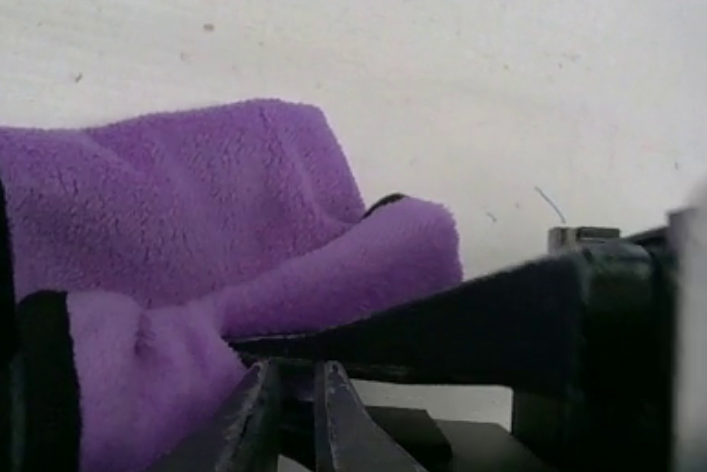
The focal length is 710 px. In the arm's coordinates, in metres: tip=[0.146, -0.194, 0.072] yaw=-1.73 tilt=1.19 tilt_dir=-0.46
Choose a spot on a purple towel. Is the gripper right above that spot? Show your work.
Purple towel: at (170, 211)
Going straight down, the gripper lands at: (299, 376)
Offset right in the image ≈ -0.015 m
Offset up in the image ≈ 0.042 m
Image right, in the arm's axes = (cos(yaw), sin(yaw)) = (cos(-1.73), sin(-1.73)) = (-0.159, -0.987)
Image up, in the arm's axes = (-sin(yaw), cos(yaw)) = (0.987, -0.159)
Move = offset right * image right + offset up * image up = -0.015 * (-0.159, -0.987) + 0.042 * (0.987, -0.159) = (0.044, 0.008) m
New position = tip + move = (0.146, -0.194) + (0.044, 0.008) = (0.190, -0.186) m
Distance to move = sqrt(0.044^2 + 0.008^2) = 0.045 m
Lined up (within 0.02 m)? 0.045 >= 0.02, so no
